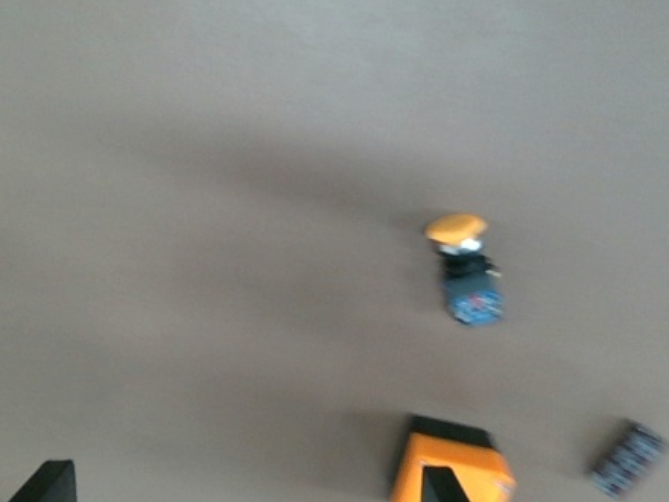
What distance separates the orange cube from the camera? Report lengths in m.
=> 0.449
What's the actual width across the small flat black block? Report lengths in m.
=> 0.043
Give me a length estimate for the small flat black block. Report lengths in m.
=> 0.063
Distance of the small flat black block from the lens? Report lengths in m.
=> 0.491
Could you work out the distance between the orange cube at [481, 484] and the small flat black block at [628, 458]? Report lengths in m.
=> 0.145
